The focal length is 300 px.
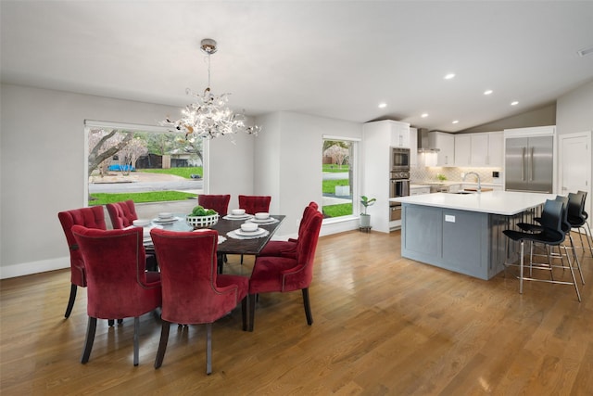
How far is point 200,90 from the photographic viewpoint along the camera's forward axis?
4.18 m

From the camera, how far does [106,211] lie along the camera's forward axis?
15.6 ft

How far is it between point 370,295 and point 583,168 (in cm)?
590

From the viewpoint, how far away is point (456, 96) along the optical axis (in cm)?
570

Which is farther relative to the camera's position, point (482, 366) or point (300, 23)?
point (300, 23)

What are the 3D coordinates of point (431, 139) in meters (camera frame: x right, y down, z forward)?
(3.69, -1.60, 8.18)

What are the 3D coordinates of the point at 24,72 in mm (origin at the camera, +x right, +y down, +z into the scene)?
(-3045, -1400, 3344)

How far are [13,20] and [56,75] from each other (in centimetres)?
109

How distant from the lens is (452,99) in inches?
230

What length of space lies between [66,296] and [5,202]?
1.59 meters

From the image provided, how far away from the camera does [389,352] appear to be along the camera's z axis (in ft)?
7.33

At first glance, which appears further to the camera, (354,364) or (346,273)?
(346,273)

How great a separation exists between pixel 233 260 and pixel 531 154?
708cm

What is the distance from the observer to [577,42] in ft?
13.0

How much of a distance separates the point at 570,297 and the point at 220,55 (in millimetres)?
4548

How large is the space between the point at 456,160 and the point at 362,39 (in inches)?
266

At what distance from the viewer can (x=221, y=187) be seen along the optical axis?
18.0 feet

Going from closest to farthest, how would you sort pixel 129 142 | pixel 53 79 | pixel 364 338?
pixel 364 338 → pixel 53 79 → pixel 129 142

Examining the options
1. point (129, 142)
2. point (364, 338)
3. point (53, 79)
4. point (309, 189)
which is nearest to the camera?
point (364, 338)

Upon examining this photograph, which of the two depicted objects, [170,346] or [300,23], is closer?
[170,346]

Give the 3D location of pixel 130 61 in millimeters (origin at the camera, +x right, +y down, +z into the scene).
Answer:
(-1816, -1488, 3262)

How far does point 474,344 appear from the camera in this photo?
233cm

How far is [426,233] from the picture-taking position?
423cm
